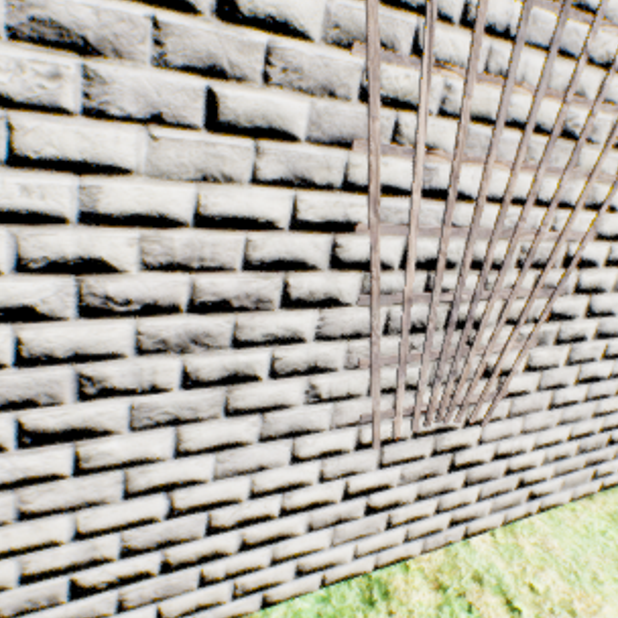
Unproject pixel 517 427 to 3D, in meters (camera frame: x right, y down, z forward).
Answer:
(0.92, 0.53, 2.73)

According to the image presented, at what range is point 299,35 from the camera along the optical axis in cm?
155

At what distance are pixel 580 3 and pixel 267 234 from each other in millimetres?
1150

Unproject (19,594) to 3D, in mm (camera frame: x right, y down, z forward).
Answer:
(-776, 795, 1927)

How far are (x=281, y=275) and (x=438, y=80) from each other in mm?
680

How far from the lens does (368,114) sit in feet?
5.55

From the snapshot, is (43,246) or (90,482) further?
(90,482)

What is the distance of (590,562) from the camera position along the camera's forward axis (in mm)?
2917

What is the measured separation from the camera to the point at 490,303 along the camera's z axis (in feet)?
7.31

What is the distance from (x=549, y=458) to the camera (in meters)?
2.98

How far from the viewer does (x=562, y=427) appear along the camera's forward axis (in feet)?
9.54

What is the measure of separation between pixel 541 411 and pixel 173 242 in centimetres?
185

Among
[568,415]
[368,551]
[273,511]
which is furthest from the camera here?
[568,415]

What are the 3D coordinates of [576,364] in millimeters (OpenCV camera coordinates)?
(1193, 250, 2719)

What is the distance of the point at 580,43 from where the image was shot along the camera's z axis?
1919 mm

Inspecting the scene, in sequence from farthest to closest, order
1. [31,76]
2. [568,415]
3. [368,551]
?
[568,415] → [368,551] → [31,76]

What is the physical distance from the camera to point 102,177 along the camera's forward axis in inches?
59.7

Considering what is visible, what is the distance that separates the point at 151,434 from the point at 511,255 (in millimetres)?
1271

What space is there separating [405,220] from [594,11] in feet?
2.81

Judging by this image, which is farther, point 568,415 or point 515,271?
point 568,415

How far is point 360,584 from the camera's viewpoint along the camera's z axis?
2629 millimetres

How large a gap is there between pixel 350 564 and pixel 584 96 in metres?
1.96

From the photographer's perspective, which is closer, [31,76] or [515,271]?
[31,76]
